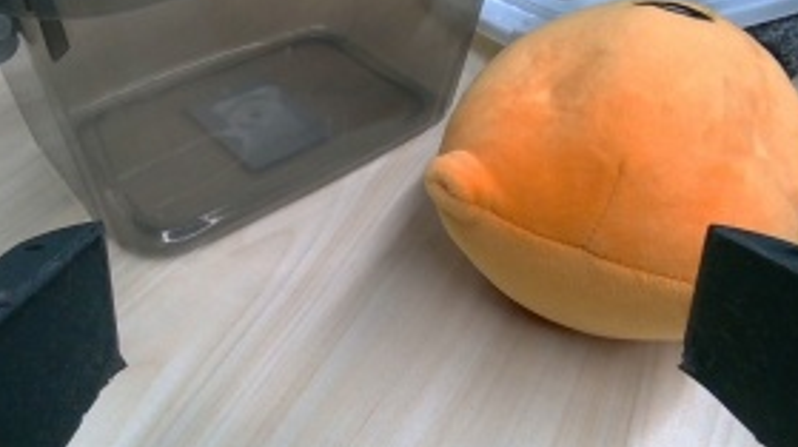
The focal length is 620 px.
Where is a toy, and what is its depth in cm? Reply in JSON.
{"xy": [628, 140], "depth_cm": 18.2}
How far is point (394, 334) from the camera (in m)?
0.240
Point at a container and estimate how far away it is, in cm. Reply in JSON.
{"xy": [218, 12], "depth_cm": 20.0}
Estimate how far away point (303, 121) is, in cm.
26.1
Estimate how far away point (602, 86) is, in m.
0.192
